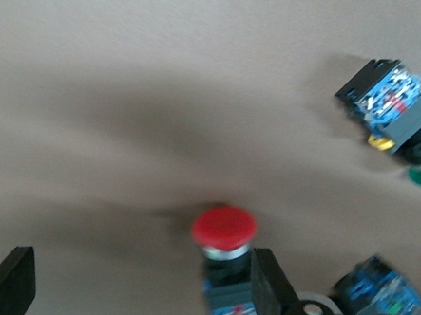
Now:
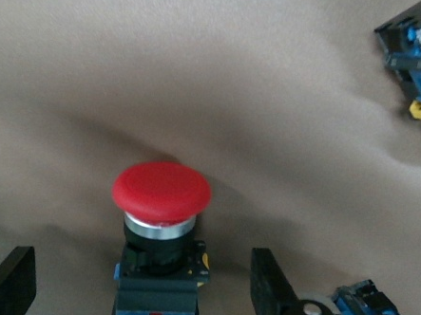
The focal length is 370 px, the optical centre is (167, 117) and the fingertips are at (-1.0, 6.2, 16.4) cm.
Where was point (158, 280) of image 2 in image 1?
[235, 284]
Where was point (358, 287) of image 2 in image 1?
[369, 260]
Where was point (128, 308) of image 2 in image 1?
[220, 307]
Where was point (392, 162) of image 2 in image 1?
[368, 173]
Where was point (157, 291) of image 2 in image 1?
[235, 292]
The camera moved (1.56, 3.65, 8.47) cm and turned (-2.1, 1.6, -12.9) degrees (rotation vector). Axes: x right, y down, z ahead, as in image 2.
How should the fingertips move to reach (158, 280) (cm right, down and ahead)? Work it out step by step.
In image 1: (235, 284)
Lens distortion: small
Without the rotation = (235, 284) rotated by (2.1, -1.6, 12.9) degrees = (187, 277)
Parallax in x = 187 - 158 = 29 px
Pixels from centre = 187 - 167 = 20 px
Depth = (focal length * move right - pixels from centre * move ahead) / parallax = (370 * 1.56 - 20 * 8.47) / 29 = (577.2 - 169.4) / 29 = 407.8 / 29 = 14.1 cm
Right of the camera = (x - centre x) * depth / focal length = (158 - 167) * 14.1 / 370 = -0.3 cm
Down from the camera = (y - centre y) * depth / focal length = (280 - 117) * 14.1 / 370 = 6.2 cm
Offset = (right, down, depth) - fingertips = (-0.3, 6.2, 14.1) - (-1.0, 6.2, 16.4) = (0.7, 0.0, -2.3) cm
Between the fingers? yes
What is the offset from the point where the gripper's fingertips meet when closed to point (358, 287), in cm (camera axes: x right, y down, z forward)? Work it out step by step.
In image 1: (369, 260)
Lens distortion: small
Without the rotation = (369, 260) rotated by (2.1, -1.6, 12.9) degrees = (319, 282)
Parallax in x = 319 - 358 = -39 px
Pixels from centre = 319 - 167 = 152 px
Depth = (focal length * move right - pixels from centre * move ahead) / parallax = (370 * 1.56 - 152 * 8.47) / (-39) = (577.2 - 1287.44) / (-39) = -710.24 / (-39) = 18.2 cm
Right of the camera ≈ 9.5 cm
Down from the camera ≈ 8.5 cm
Offset = (right, down, depth) - fingertips = (9.5, 8.5, 18.2) - (-1.0, 6.2, 16.4) = (10.5, 2.3, 1.8) cm
Between the fingers? no
